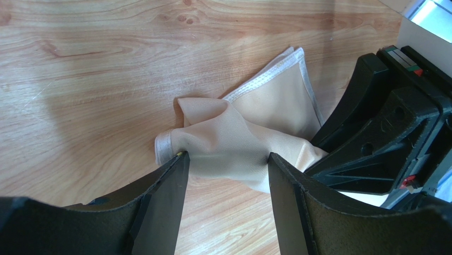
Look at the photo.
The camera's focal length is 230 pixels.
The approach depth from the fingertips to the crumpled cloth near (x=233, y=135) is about 1.2 cm.
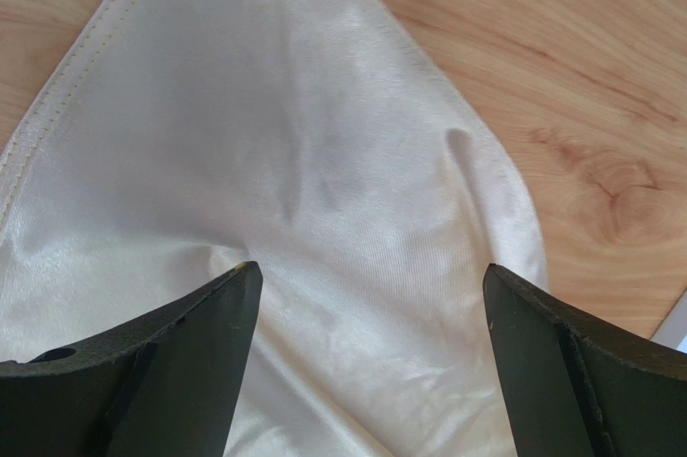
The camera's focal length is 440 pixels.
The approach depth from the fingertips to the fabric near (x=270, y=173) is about 4.1 cm.
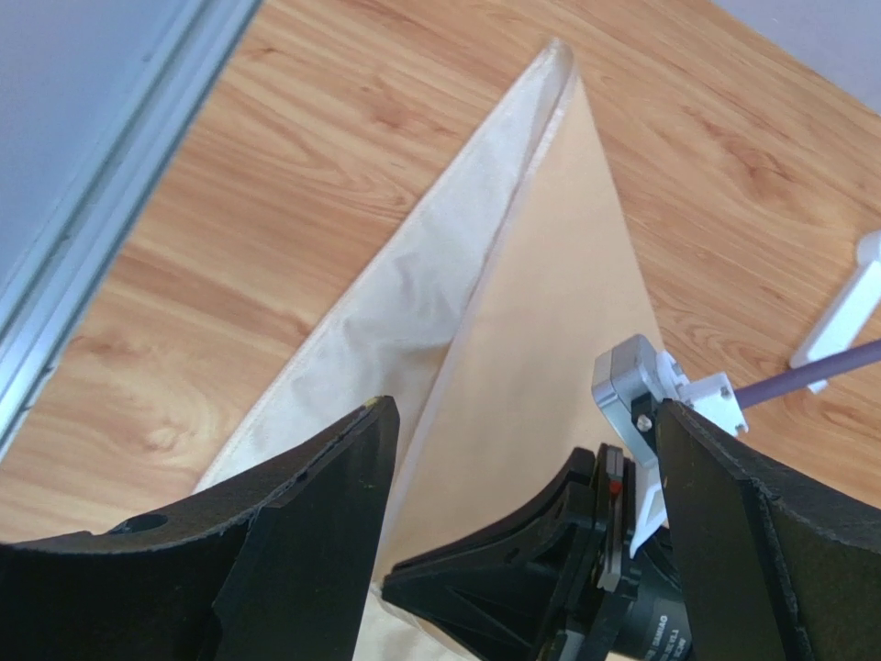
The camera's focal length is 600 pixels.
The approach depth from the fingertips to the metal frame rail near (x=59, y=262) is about 19.7 cm.
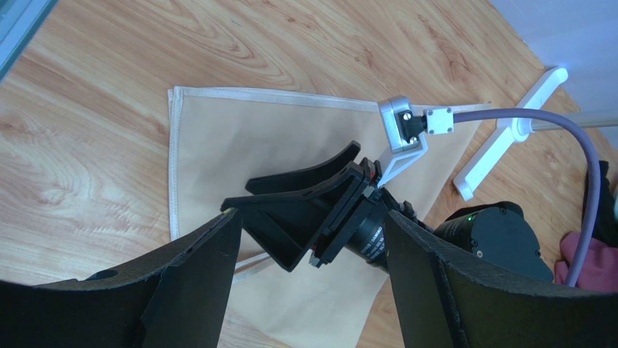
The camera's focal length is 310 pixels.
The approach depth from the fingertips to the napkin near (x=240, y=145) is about 15.6 cm.
